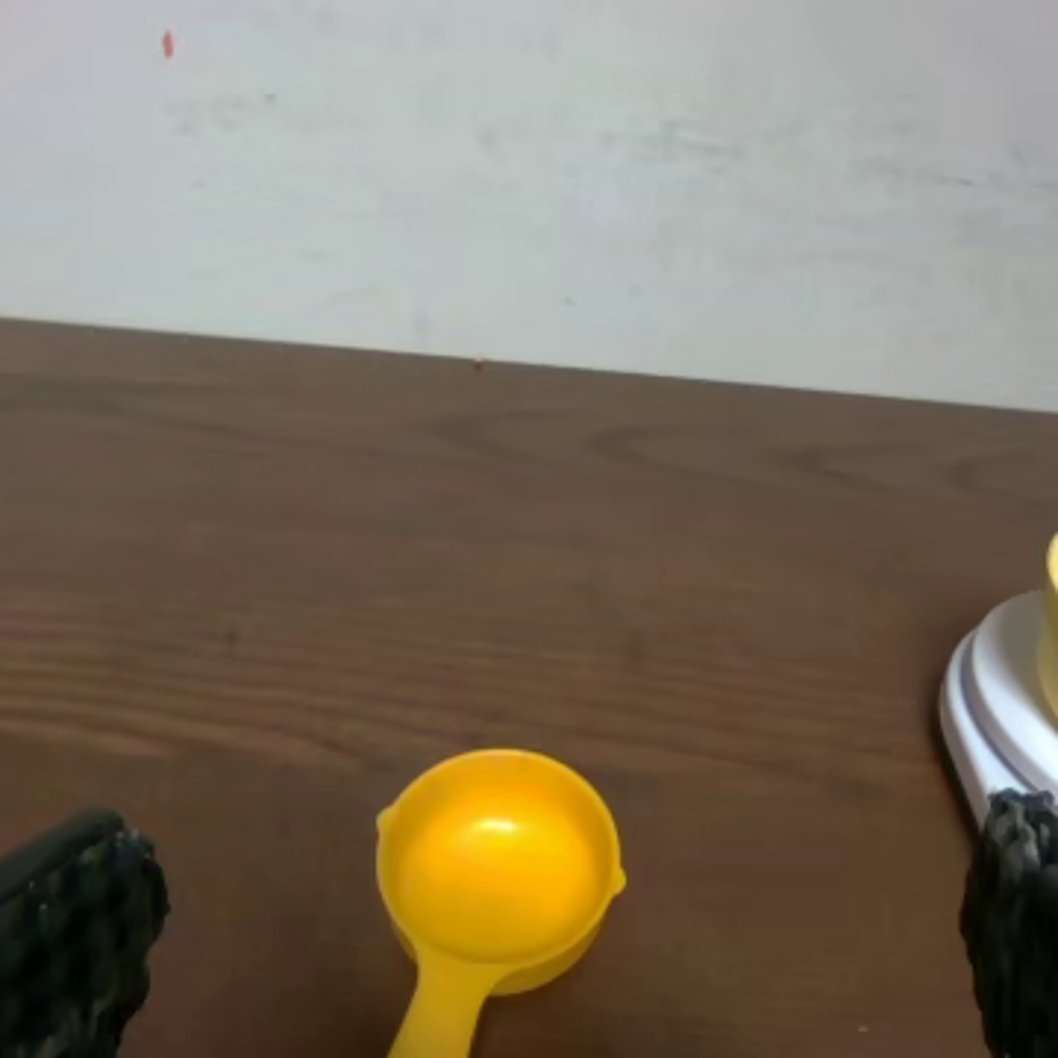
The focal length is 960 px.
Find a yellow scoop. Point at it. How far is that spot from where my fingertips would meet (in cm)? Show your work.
Where the fingertips would meet: pixel (562, 869), depth: about 9.5 cm
Yellow scoop: pixel (495, 853), depth: about 28.2 cm
Ahead = object depth - fingertip depth = 28.2 - 9.5 = 18.7 cm
Right of the fingertips: about -2.2 cm
Down from the fingertips: about 6.2 cm
Total distance = sqrt(ahead^2 + right^2 + down^2) = sqrt(18.7^2 + (-2.2)^2 + 6.2^2) = 19.8 cm
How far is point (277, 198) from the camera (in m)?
0.552
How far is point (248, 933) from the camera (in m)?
0.263
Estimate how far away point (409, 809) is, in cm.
27.0
